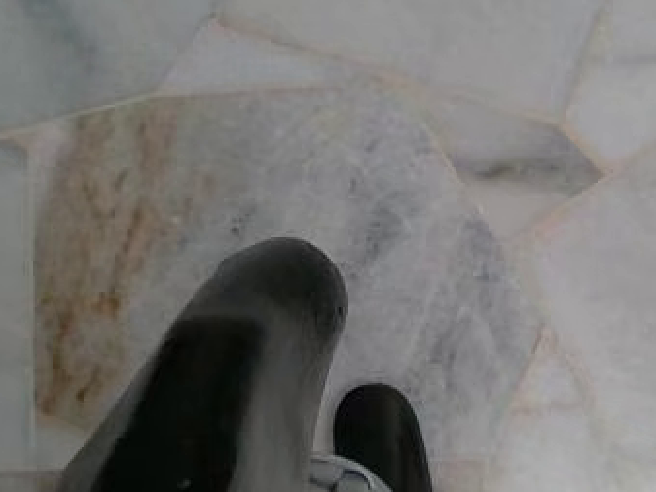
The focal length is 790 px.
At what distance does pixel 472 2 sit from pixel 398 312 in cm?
27.5

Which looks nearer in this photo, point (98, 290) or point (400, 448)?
point (400, 448)

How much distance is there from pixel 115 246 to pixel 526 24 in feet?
1.323

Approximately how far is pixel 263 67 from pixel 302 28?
0.048 metres

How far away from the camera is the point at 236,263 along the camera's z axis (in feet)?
0.309

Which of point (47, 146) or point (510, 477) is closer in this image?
point (510, 477)

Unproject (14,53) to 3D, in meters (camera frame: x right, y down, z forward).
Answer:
(-0.281, -0.175, 0.754)

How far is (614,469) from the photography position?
23.81 inches

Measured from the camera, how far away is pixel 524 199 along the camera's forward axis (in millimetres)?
644

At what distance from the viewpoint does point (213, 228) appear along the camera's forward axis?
2.276ft

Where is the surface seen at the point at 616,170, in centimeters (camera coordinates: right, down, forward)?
(23.9, -6.3, 63.2)

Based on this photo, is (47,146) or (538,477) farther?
(47,146)

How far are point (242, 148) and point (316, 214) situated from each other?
3.48 inches

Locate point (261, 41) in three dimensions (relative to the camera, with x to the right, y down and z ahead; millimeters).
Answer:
(-57, -180, 708)

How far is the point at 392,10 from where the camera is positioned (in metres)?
0.689

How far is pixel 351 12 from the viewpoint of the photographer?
0.696 meters

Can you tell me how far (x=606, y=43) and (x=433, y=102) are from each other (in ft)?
0.511

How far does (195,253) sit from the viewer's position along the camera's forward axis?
694 millimetres

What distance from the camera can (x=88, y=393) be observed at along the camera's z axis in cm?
69.9

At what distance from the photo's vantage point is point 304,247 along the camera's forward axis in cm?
10.2

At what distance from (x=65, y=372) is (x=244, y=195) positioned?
21.5 centimetres
